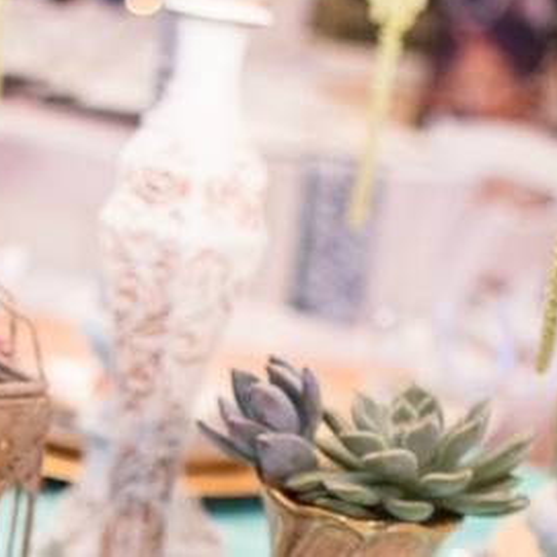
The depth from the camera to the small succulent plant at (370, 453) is 0.74 m.
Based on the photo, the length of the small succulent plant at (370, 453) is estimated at 0.12 m.
